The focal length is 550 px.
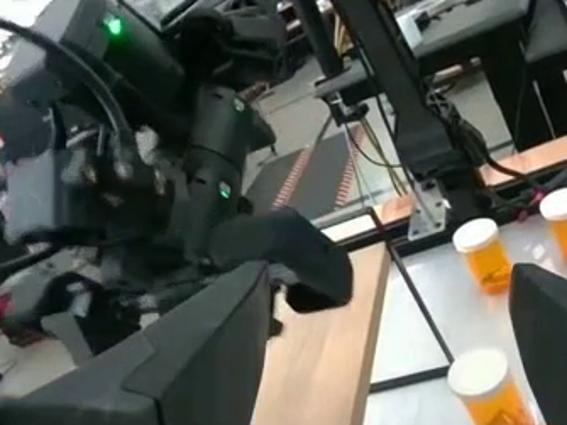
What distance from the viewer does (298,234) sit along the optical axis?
23.6 cm

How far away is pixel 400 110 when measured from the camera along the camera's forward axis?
59.6 cm

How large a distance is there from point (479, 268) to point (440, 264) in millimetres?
98

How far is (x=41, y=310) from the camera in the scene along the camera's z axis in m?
0.303

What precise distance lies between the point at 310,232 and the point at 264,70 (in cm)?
13.3

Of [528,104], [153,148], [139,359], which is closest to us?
[139,359]

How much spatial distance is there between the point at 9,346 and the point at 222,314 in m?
4.355

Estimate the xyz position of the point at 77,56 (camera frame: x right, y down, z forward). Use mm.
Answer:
(-94, -72, 258)

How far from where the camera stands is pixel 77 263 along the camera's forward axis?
11.42 inches

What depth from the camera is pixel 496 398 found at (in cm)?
37.0

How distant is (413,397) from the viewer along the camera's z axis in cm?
49.0

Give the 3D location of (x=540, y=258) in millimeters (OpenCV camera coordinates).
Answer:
(271, 48, 554)

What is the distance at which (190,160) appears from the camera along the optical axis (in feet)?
0.981

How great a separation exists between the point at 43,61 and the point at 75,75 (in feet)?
0.051

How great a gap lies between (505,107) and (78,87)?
0.923 m

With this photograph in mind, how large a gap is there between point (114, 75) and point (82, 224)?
7.6cm

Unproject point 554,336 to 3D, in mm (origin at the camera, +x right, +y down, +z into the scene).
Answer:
(43, 20, 84)

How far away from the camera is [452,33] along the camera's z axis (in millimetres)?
994

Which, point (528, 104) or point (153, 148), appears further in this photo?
point (528, 104)

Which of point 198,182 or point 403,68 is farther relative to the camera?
point 403,68

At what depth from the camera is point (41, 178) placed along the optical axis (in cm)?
25.2

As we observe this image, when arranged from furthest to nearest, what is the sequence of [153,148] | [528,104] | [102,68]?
[528,104], [153,148], [102,68]

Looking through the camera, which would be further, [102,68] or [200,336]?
[102,68]
